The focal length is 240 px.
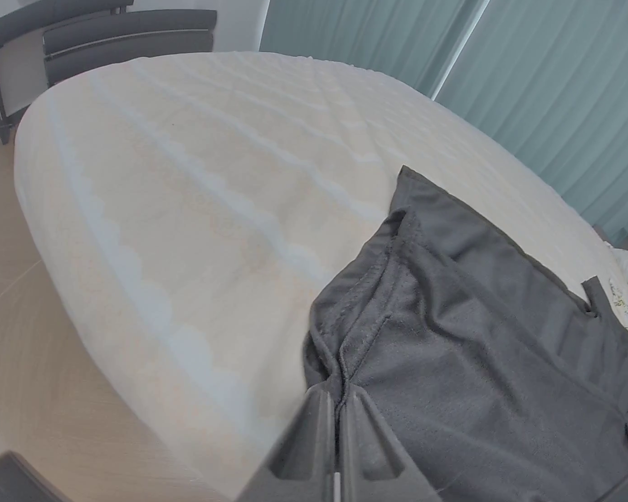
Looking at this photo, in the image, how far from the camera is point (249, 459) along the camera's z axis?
6.9 cm

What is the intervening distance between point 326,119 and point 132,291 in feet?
0.984

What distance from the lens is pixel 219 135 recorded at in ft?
0.671

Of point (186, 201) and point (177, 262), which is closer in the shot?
point (177, 262)

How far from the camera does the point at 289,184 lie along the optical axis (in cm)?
18.1

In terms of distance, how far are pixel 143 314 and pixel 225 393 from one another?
0.173ft

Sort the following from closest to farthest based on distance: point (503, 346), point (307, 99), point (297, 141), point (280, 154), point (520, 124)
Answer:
point (503, 346), point (280, 154), point (297, 141), point (307, 99), point (520, 124)

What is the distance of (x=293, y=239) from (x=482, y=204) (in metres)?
0.295

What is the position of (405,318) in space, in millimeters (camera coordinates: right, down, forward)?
(50, 37, 120)

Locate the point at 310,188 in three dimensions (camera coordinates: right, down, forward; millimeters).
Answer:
(-3, -50, 185)

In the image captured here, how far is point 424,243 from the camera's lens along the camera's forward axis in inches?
6.18

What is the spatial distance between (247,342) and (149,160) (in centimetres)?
16.2

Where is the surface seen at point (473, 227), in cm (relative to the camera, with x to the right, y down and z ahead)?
(15.6, -2.5, 20.0)

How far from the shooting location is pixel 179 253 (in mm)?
119

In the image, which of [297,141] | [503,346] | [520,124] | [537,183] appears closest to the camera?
[503,346]

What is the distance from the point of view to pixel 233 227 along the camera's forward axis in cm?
13.9

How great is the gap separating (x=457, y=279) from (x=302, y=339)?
0.112 metres

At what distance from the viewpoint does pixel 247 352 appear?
97 millimetres

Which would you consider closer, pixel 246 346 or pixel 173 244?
pixel 246 346

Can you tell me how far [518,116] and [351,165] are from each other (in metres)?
1.578

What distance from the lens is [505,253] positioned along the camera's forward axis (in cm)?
19.2

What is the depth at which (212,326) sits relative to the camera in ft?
0.329

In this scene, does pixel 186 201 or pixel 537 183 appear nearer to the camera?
pixel 186 201
